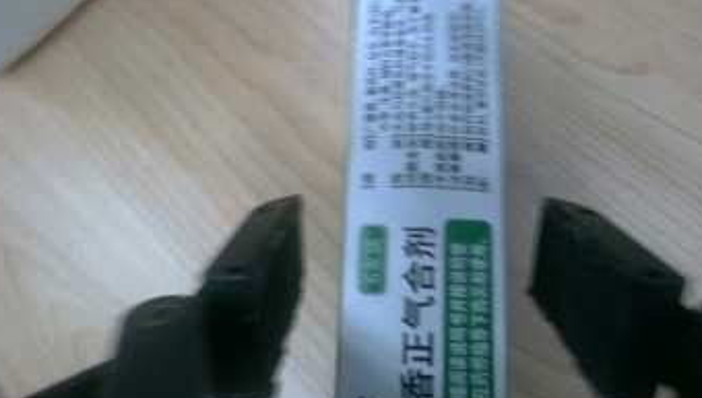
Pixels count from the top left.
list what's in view printed box, wood-grain surface, two black gripper fingers, pale object in the top left corner
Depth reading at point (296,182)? approximately 0.17 m
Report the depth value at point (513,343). approximately 0.15 m
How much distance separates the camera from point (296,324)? approximately 0.16 m
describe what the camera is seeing A long white and green box with Chinese text lies on a light wood-grain surface between two black gripper fingers.
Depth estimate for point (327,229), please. approximately 0.17 m
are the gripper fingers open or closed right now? They're open, with a finger on either side.
